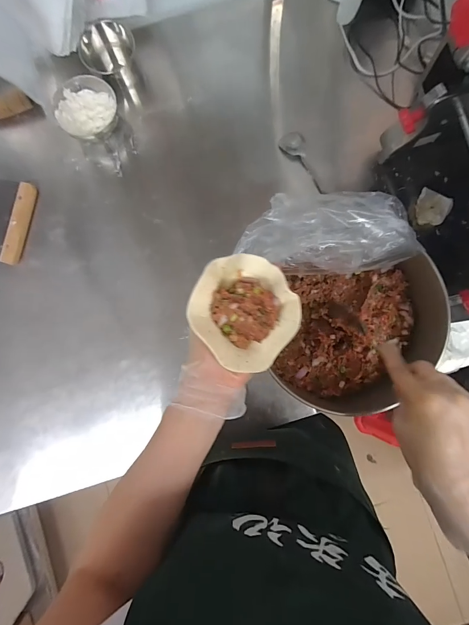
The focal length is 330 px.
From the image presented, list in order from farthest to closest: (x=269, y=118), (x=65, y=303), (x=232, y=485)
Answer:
1. (x=269, y=118)
2. (x=65, y=303)
3. (x=232, y=485)

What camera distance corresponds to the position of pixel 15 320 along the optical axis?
605mm

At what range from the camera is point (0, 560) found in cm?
104.2

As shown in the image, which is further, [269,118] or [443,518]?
[269,118]

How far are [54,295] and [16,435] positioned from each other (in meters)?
0.268

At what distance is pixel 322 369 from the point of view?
19.24 inches

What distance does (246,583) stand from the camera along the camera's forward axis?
235mm

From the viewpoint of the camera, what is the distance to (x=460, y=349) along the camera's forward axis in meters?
0.567

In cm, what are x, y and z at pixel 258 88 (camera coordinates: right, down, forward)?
(5.8, -55.3, 81.5)

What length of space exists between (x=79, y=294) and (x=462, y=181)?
71.7 cm

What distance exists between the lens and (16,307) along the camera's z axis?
0.603 m

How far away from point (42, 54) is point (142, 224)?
1.035ft

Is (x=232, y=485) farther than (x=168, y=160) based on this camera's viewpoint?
No

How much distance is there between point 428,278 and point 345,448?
17.98 inches

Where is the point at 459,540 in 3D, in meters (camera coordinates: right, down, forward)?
(0.189, 0.192, 0.278)

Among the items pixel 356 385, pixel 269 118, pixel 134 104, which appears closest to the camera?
pixel 356 385

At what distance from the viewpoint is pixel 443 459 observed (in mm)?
284

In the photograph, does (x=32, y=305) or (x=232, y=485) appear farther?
(x=32, y=305)

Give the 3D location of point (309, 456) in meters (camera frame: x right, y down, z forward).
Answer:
(0.109, 0.209, 0.481)

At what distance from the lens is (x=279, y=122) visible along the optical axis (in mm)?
859

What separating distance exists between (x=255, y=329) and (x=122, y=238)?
38.7 centimetres

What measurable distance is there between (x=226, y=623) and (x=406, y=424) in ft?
0.702

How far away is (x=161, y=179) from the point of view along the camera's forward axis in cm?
62.0
